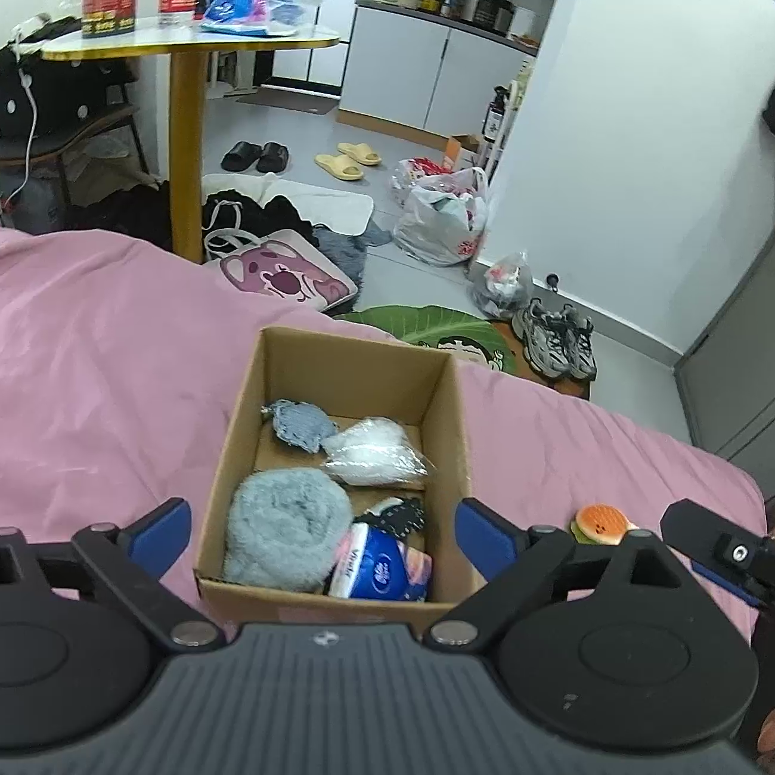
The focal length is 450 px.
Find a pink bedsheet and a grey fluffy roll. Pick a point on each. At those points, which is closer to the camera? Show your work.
Pink bedsheet: pixel (55, 383), depth ≈ 37.3 cm
Grey fluffy roll: pixel (291, 517), depth ≈ 26.7 cm
Comparison: 26.7 < 37.3
Answer: grey fluffy roll
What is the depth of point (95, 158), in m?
1.171
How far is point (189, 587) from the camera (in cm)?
28.7
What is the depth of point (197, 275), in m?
0.484
